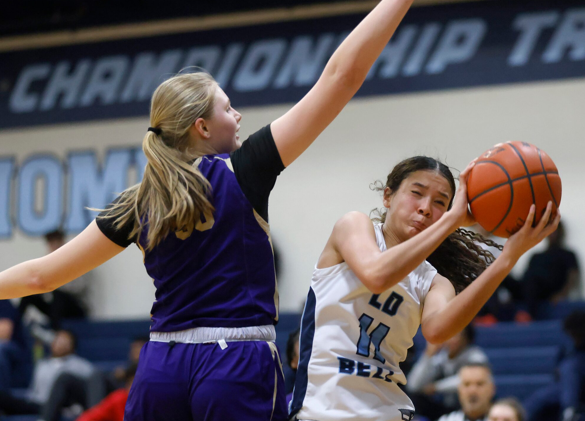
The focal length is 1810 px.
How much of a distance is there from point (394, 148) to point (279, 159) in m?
17.3

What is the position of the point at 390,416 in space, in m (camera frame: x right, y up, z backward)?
(0.29, -0.60, -5.29)

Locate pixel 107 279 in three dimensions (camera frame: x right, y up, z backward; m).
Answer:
(-2.46, -0.91, -24.12)

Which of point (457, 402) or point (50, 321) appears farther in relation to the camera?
point (50, 321)

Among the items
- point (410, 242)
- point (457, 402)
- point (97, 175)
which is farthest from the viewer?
point (97, 175)

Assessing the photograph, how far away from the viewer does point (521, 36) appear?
68.8 ft

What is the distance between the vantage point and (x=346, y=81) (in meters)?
4.69

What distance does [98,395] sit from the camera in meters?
17.3

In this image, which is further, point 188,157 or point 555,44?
point 555,44

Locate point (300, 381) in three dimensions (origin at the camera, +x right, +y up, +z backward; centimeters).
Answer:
(2, -51, -543)

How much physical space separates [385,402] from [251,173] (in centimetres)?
94

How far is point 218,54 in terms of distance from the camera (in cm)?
2370

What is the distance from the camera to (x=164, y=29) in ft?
79.8

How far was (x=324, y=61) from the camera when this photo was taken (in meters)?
22.4

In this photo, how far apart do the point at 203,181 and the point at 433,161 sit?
3.23ft

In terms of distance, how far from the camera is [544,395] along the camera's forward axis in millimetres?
14483

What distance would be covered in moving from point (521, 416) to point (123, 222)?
6337 mm

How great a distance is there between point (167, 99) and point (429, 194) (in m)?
0.86

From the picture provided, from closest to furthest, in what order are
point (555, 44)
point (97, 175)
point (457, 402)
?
1. point (457, 402)
2. point (555, 44)
3. point (97, 175)

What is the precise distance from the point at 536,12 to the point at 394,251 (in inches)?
652

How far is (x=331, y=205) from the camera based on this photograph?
22390mm

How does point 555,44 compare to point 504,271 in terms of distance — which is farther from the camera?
point 555,44

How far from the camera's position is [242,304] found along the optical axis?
484 cm
